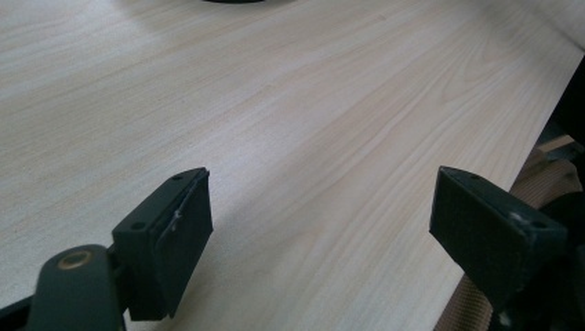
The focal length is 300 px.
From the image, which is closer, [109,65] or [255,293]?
[255,293]

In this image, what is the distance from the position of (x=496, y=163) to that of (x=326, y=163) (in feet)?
0.42

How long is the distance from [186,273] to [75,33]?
141mm

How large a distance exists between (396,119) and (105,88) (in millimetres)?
163

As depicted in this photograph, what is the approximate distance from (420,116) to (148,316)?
18.9 centimetres

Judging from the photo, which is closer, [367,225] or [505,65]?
[367,225]

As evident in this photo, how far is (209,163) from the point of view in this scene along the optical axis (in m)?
0.14

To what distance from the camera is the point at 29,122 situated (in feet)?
0.41

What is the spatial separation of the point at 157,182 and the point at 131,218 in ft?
0.22

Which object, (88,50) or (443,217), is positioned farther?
(88,50)

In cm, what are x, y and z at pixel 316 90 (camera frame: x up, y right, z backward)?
(4.6, 1.4, -18.1)

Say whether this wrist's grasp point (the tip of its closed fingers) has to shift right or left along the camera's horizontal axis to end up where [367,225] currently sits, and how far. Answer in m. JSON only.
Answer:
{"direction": "right", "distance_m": 0.029}

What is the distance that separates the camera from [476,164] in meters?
0.20

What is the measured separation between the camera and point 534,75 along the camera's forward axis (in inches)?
10.70

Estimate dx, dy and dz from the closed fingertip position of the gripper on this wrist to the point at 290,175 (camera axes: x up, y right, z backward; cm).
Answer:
(0.2, -1.1, -3.7)

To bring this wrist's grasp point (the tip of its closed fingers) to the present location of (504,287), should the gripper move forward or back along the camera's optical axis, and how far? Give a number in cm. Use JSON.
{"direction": "back", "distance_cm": 4.6}

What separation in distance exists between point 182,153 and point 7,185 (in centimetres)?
6.4

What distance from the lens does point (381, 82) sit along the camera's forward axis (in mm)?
202

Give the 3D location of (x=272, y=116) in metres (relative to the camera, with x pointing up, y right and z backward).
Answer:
(0.027, -0.011, -0.163)

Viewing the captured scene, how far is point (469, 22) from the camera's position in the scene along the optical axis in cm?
27.6

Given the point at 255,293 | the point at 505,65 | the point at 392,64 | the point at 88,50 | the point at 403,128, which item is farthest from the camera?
the point at 505,65

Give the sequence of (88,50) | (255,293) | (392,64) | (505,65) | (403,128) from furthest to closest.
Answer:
(505,65) > (392,64) > (403,128) > (88,50) > (255,293)

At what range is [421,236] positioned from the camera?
0.523 ft

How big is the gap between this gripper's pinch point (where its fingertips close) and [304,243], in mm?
38

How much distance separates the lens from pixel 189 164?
0.14m

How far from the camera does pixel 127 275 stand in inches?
2.50

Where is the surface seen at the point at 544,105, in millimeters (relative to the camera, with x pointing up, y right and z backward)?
(52, 215, -254)
